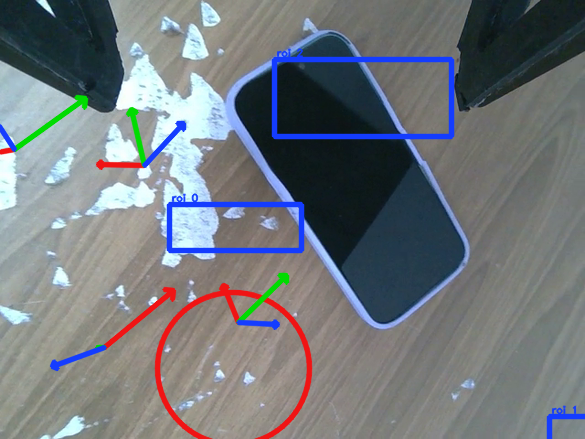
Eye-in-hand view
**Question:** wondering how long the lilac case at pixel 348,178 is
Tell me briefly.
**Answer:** Around 15.0 centimetres long.

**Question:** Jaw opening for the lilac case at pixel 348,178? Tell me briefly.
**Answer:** Best guess: 7.7 centimetres.

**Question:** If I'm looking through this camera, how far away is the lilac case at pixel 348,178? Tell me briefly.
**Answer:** 18.6 centimetres.

